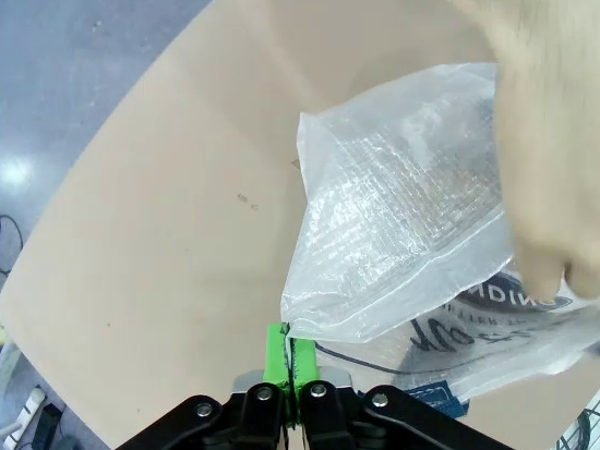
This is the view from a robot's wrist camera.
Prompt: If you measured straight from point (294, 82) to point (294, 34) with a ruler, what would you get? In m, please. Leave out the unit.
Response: 0.053

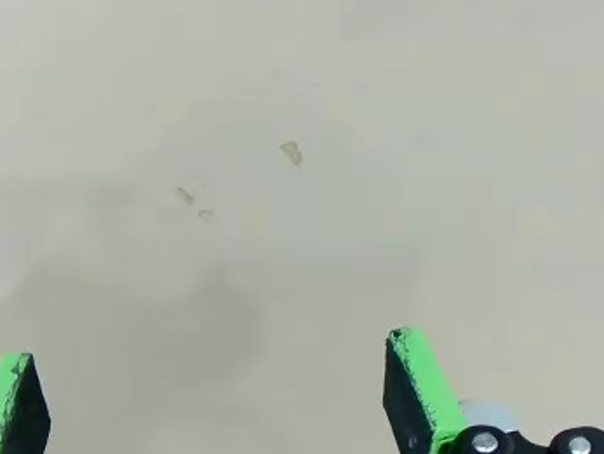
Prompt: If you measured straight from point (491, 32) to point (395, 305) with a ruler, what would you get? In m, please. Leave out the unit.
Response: 0.159

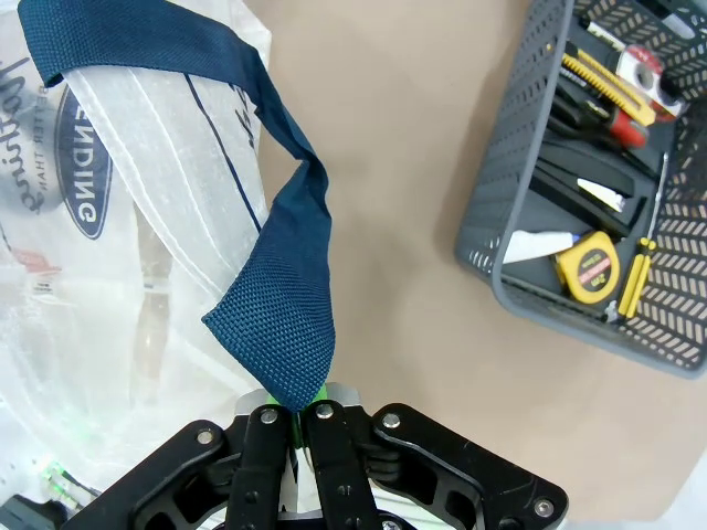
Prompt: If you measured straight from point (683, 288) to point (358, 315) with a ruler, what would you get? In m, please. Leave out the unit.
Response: 0.294

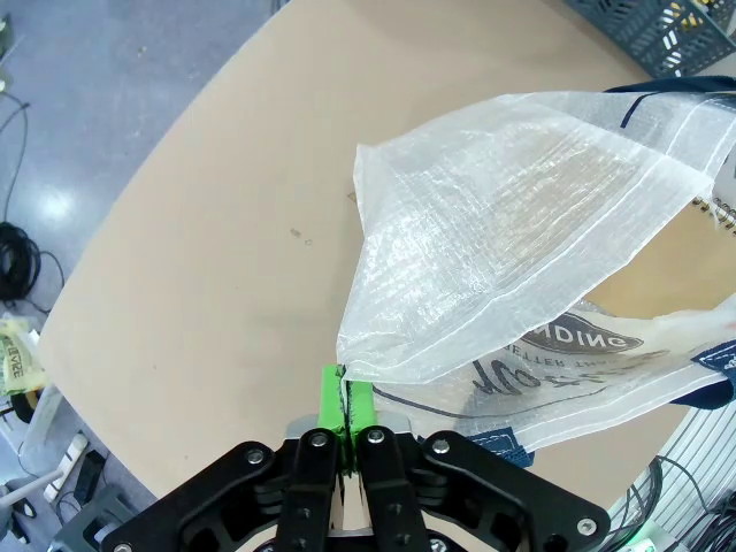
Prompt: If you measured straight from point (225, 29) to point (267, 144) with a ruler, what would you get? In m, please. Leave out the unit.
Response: 1.258

